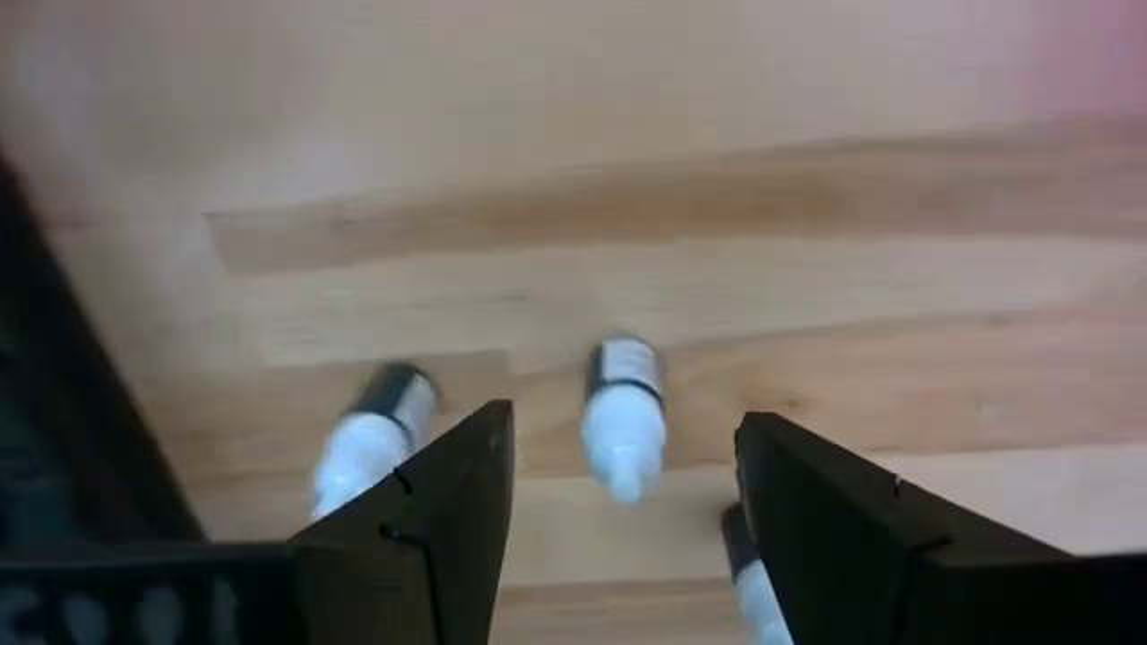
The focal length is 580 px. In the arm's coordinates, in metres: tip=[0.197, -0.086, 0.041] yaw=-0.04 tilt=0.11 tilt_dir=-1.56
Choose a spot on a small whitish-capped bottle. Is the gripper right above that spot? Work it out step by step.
Small whitish-capped bottle: pixel (624, 416)
Where the gripper would land: (622, 363)
Offset right in the image ~ 0.000 m
Offset up in the image ~ -0.006 m
Image right, in the arm's axes = (cos(yaw), sin(yaw)) = (cos(-0.04), sin(-0.04)) = (0.999, -0.040)
Image up, in the arm's axes = (-sin(yaw), cos(yaw)) = (0.040, 0.999)
Move = offset right * image right + offset up * image up = 0.000 * (0.999, -0.040) + (-0.006) * (0.040, 0.999) = (0.000, -0.006) m
Goal = tip + move = (0.197, -0.086) + (0.000, -0.006) = (0.197, -0.092) m
Length of the move = sqrt(0.000**2 + (-0.006)**2) = 0.006 m
Lined up (within 0.02 m)? 0.006 < 0.02, so yes
